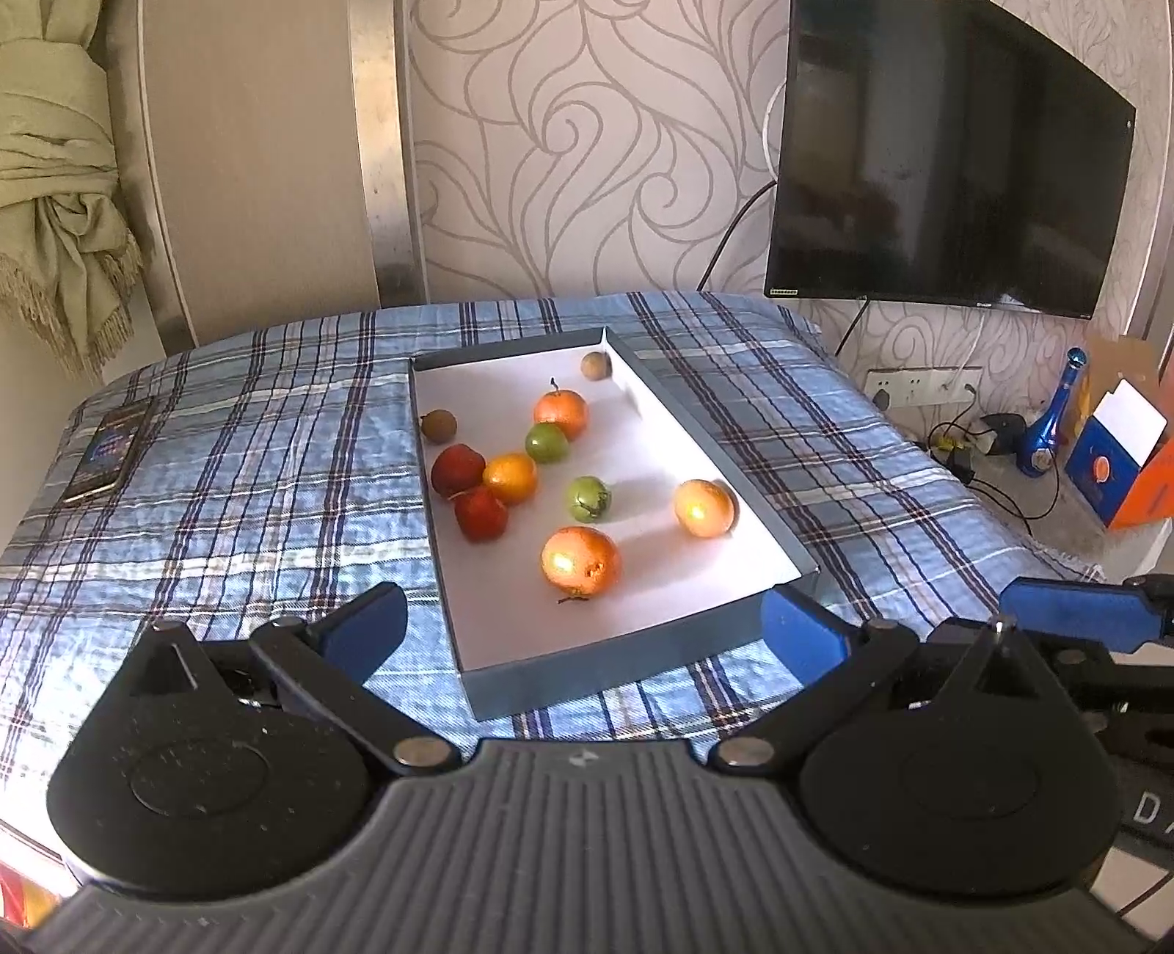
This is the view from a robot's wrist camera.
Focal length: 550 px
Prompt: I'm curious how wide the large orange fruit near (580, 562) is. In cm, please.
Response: ~3.9 cm

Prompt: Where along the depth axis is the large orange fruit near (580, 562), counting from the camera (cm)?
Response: ~25.8 cm

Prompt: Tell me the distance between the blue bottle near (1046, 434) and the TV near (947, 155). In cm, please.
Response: ~68.1 cm

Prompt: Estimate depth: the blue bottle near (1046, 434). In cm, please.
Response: ~87.5 cm

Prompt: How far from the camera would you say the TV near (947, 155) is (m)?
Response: ~0.572 m

